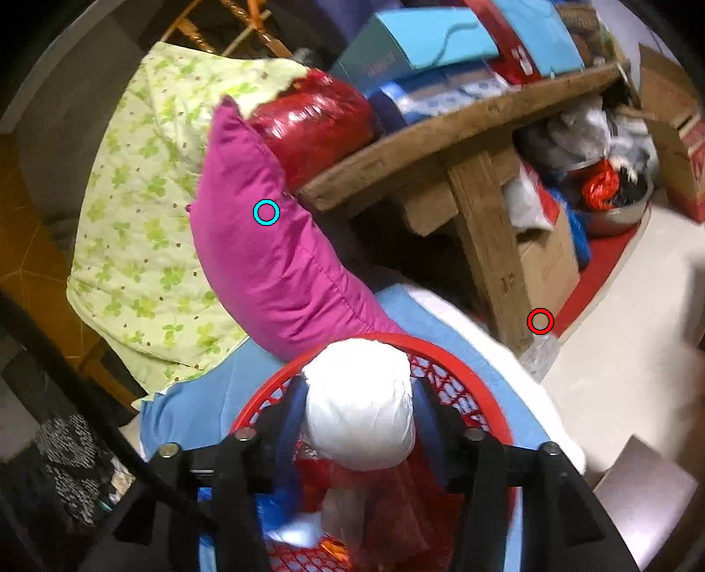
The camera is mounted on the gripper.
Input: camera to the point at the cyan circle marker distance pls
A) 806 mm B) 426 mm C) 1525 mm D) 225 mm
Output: D
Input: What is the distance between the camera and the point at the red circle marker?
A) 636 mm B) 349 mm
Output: A
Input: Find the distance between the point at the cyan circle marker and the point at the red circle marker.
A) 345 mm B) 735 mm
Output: B
